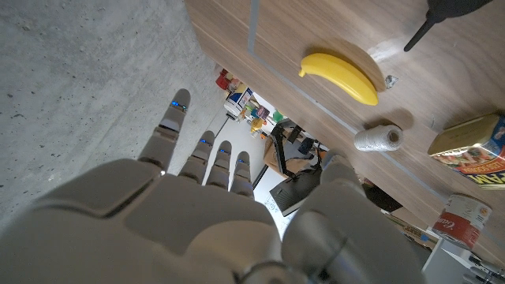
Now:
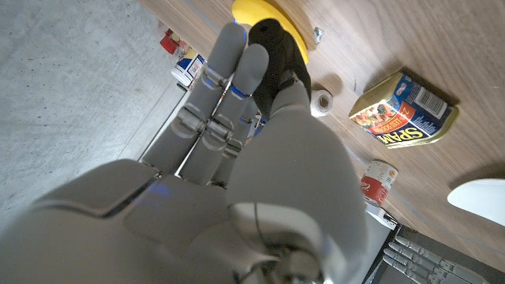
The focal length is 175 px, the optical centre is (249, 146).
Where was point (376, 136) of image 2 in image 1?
[466, 175]
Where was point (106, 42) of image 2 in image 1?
[180, 88]
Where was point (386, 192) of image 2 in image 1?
[477, 232]
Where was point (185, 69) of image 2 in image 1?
[236, 101]
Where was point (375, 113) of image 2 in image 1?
[466, 154]
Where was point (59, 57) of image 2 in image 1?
[151, 105]
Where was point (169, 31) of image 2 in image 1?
[224, 71]
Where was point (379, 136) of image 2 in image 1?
[470, 175]
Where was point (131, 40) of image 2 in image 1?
[195, 83]
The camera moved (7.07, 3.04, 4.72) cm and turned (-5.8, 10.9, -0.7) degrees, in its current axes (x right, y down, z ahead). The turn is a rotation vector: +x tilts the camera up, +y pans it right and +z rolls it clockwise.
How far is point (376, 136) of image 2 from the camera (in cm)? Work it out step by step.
Same point in image 1: (466, 175)
Lens distortion: small
Corrected for the turn = (466, 175) rotated by (5.8, -10.9, 0.7) degrees = (395, 155)
Parallax in x = 395 - 376 = 19 px
Pixels from centre = 395 - 249 = 146 px
Depth = (focal length · move right - pixels from centre · move ahead) / parallax = (175 · 7.07 - 146 · 4.72) / 19 = (1237.25 - 689.12) / 19 = 548.13 / 19 = 28.8 cm
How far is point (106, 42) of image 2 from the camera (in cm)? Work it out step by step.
Same point in image 1: (180, 88)
Lens distortion: small, but non-square pixels can throw off triangulation
Depth by eye ≈ 62.1 cm
